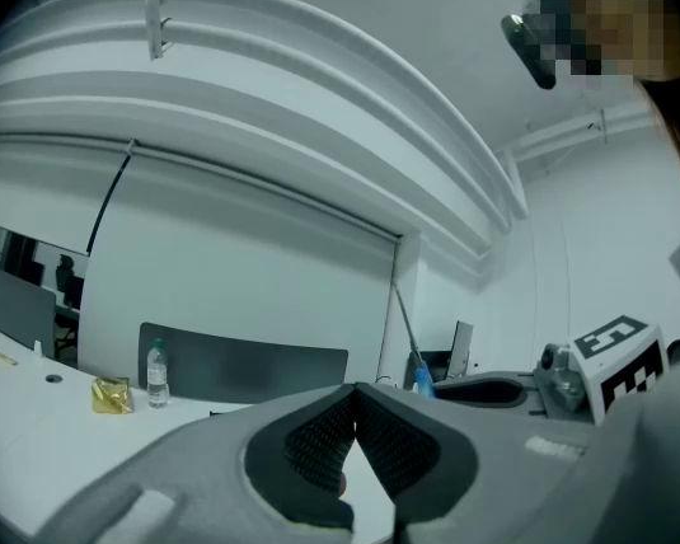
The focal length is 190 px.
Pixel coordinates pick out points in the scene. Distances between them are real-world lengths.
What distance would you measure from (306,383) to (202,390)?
401mm

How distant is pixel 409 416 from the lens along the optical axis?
5.7 cm

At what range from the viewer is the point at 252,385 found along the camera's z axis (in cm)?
62.0

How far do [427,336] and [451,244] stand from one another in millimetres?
811

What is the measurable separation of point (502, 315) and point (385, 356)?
51.00 inches

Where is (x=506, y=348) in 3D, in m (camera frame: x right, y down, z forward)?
(1.541, 0.694, 1.315)

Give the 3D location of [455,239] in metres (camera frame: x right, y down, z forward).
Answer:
(1.009, -0.304, 1.512)

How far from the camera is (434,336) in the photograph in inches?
50.06

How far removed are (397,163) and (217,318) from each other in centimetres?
130.7

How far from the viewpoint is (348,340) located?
1.13 m

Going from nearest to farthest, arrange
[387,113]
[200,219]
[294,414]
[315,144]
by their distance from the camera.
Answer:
[294,414] < [387,113] < [200,219] < [315,144]

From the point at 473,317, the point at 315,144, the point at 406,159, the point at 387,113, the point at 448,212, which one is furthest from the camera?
the point at 473,317

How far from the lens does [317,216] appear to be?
1.14m

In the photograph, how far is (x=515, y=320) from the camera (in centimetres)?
133.5

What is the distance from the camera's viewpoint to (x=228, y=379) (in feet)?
1.92

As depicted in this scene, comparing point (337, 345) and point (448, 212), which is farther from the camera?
point (448, 212)

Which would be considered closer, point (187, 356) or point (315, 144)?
point (187, 356)

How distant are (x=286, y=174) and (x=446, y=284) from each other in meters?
1.38

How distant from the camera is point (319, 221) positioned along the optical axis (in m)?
1.14

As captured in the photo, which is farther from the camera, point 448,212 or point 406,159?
point 448,212

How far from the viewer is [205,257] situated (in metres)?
0.84

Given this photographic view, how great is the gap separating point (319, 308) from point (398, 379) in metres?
0.67

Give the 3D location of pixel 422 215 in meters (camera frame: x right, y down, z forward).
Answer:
(0.605, -0.432, 1.332)
